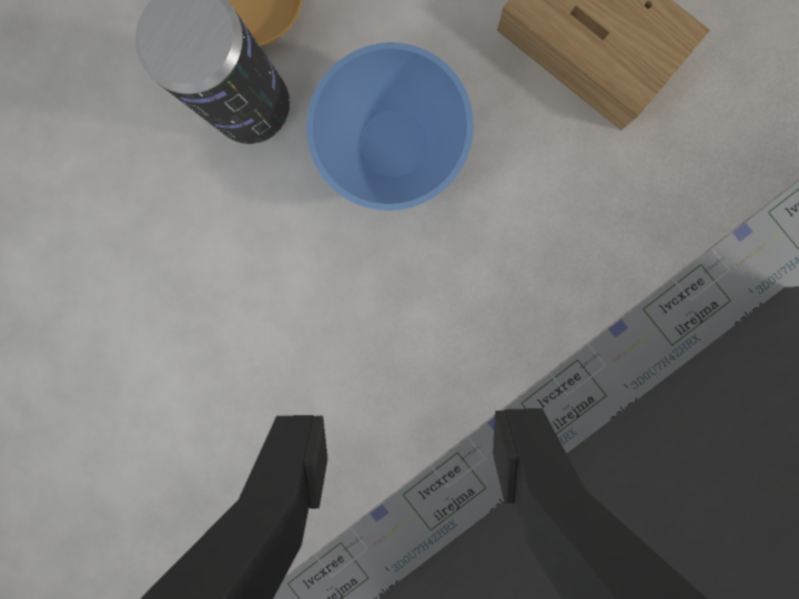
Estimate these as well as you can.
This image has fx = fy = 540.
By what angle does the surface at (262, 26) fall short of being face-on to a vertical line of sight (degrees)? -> 0 degrees
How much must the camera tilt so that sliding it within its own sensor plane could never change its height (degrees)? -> 3 degrees
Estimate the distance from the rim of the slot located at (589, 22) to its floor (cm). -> 0.7 centimetres
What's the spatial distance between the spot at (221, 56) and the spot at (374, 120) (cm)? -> 14.1 centimetres
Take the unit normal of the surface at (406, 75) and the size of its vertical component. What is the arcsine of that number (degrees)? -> 34 degrees
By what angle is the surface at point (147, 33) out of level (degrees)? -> 0 degrees
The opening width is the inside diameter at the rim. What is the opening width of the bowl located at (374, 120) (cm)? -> 11.1 centimetres
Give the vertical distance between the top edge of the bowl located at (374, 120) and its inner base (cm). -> 4.4 centimetres
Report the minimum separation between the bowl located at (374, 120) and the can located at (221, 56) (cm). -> 2.9 centimetres
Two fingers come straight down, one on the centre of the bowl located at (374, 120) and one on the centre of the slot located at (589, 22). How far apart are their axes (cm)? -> 16.5 centimetres
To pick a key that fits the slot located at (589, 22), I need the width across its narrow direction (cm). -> 0.8 centimetres
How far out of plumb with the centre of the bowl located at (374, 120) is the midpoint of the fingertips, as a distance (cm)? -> 15.5 centimetres
